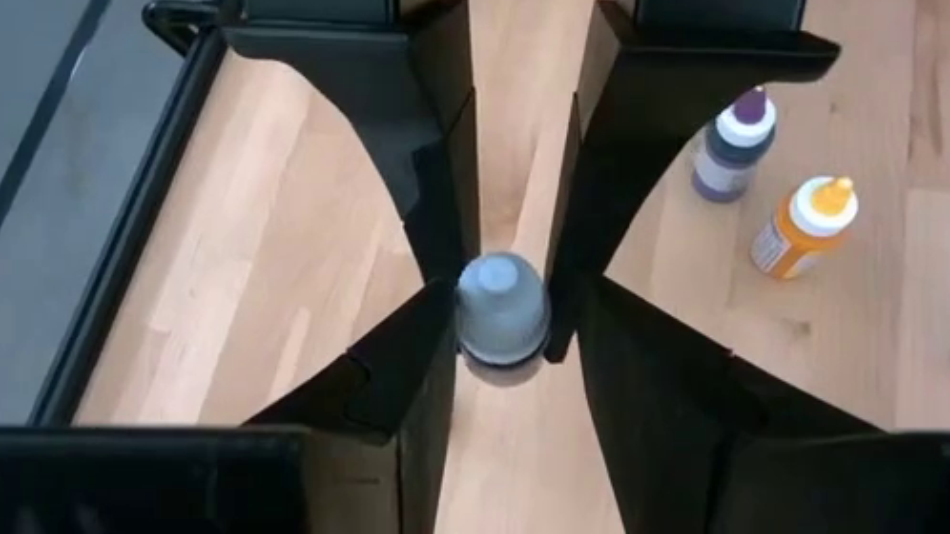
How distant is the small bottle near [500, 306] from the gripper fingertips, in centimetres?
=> It's 0.8 centimetres.
